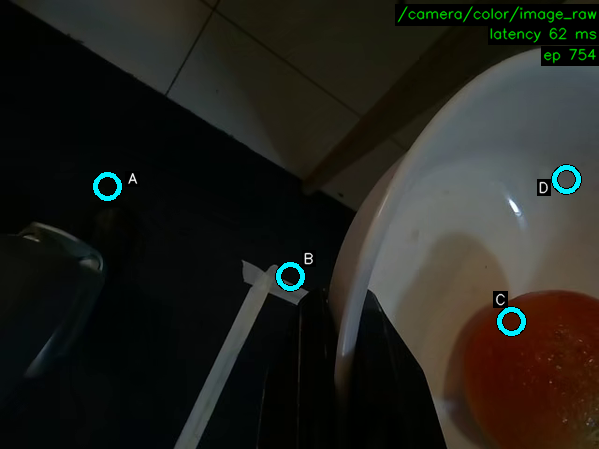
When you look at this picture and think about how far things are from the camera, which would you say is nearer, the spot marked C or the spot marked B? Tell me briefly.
I'd say the spot marked C.
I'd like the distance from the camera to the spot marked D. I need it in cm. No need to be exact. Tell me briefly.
It's about 14 cm away.
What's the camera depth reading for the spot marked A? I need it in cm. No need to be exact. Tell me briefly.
About 58 cm from the camera.
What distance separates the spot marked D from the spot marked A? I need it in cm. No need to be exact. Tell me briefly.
60 cm
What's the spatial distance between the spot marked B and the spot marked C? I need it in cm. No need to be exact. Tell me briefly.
It's about 58 cm.
